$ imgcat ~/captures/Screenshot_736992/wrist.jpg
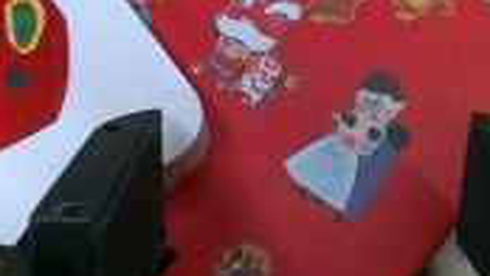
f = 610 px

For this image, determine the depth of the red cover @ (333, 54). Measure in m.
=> 0.126 meters.
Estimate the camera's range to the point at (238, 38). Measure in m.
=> 0.129 meters.
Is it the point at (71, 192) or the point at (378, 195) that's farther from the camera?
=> The point at (378, 195).
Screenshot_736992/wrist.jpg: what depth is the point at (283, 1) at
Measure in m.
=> 0.132 meters.
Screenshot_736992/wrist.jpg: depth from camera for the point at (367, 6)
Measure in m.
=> 0.130 meters.
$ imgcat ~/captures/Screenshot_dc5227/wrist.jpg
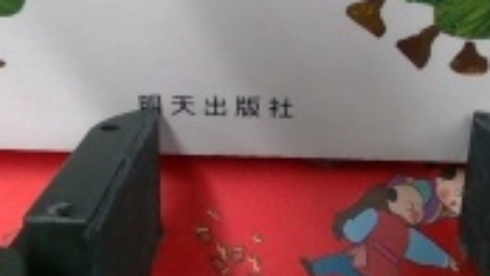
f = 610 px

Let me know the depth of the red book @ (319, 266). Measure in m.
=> 0.103 meters.
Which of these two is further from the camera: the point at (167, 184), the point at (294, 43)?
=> The point at (167, 184).
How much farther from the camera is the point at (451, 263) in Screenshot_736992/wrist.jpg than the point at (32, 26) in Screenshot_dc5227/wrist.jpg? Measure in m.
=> 0.032 meters.
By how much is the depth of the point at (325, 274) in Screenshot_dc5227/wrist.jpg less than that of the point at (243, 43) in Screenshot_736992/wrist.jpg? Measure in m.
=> 0.026 meters.
